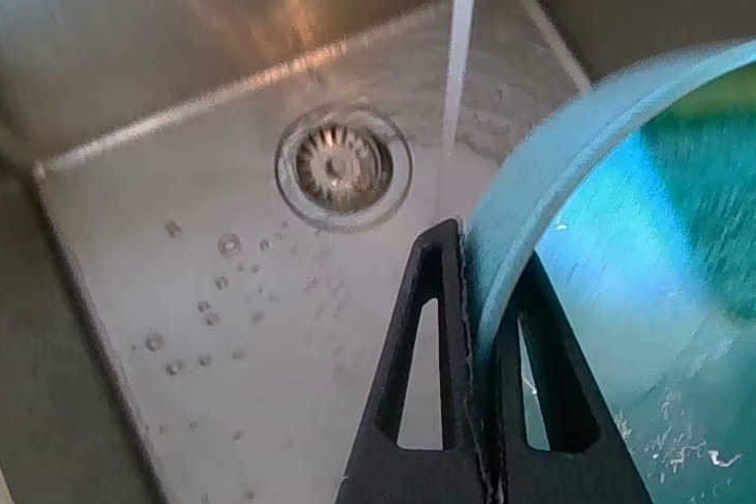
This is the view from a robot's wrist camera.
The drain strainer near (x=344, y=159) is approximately 12 cm in width.
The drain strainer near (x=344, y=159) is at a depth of 61 cm.
